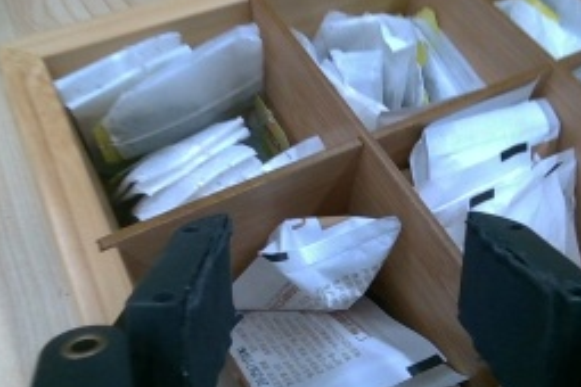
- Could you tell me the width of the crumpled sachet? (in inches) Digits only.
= 1.4
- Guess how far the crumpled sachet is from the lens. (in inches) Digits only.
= 5.2
